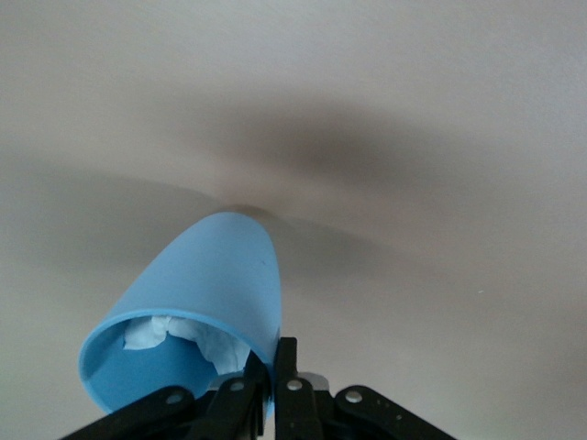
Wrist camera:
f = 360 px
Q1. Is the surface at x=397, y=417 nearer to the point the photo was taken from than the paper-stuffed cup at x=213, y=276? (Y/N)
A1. Y

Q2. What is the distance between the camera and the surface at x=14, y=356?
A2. Approximately 31.5 centimetres.

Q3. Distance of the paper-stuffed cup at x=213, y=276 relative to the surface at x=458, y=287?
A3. Best guess: 20.6 centimetres.

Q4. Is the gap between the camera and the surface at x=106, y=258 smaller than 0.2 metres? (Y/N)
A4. N

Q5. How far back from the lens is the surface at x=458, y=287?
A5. It's roughly 27.5 centimetres from the lens.

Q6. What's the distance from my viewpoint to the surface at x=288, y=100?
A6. It's roughly 21.2 centimetres from the lens.

